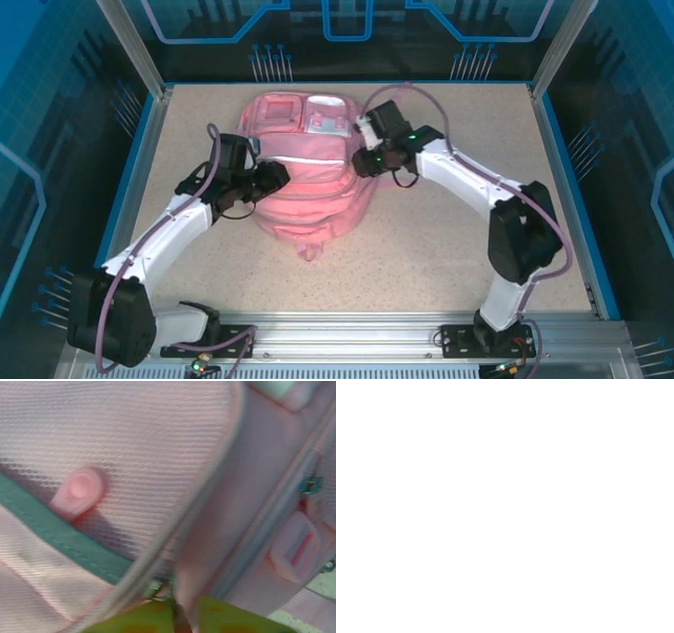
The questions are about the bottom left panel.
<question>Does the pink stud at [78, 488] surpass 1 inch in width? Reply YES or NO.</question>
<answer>NO.</answer>
